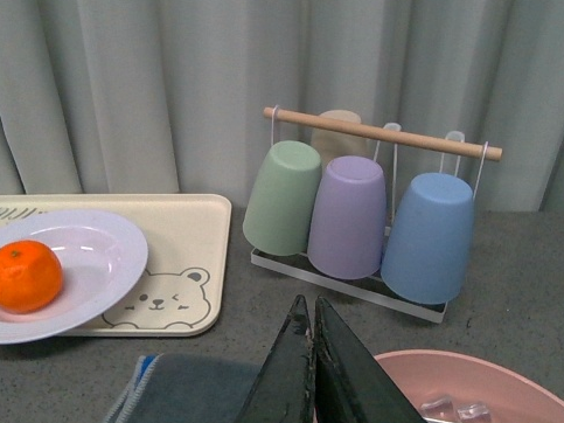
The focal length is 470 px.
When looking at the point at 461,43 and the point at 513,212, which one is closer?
the point at 461,43

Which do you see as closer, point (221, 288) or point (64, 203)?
point (221, 288)

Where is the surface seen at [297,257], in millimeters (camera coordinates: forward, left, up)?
(559, -18, -55)

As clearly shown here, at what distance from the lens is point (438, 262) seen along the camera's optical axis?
41.7cm

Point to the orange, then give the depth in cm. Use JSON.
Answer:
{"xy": [23, 274], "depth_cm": 45.5}

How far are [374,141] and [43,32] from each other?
1.408ft

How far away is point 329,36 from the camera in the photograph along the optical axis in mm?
585

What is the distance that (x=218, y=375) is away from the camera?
1.312ft

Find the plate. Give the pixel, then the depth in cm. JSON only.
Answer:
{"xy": [101, 257], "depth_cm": 56.6}

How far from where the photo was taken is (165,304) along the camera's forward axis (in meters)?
0.502

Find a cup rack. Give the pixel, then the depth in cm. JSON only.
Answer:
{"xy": [417, 139], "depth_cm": 47.0}

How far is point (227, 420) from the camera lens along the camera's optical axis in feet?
1.207

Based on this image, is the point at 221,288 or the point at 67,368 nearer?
the point at 67,368

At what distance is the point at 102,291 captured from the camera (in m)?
0.512

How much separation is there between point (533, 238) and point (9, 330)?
629 mm

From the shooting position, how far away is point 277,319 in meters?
0.491

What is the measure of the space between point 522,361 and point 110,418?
0.379m

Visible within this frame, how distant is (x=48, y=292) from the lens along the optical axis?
1.563 feet

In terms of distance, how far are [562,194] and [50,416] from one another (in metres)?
0.713

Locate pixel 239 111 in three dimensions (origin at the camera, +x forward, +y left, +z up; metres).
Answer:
(0.603, 0.055, 0.130)
